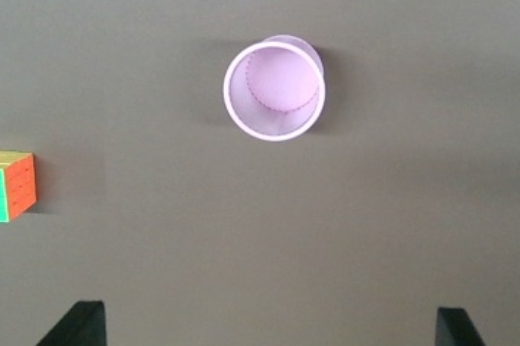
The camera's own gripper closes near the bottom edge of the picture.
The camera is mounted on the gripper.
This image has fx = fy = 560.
Up or down in image to aim the fingers at the cup at (275, 81): up
